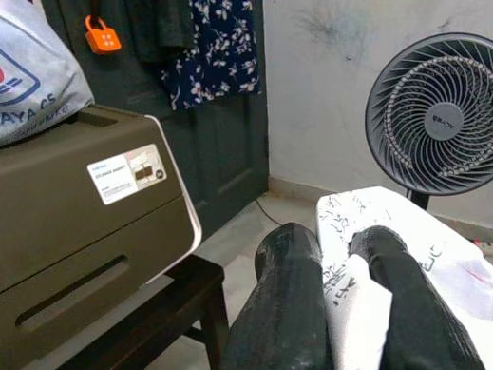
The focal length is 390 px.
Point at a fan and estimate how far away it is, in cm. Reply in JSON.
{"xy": [448, 111], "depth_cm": 64.0}
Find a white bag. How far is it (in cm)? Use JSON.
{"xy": [45, 89], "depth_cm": 50.9}
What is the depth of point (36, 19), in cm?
55.0
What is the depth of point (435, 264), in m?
0.107
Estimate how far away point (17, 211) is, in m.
0.401
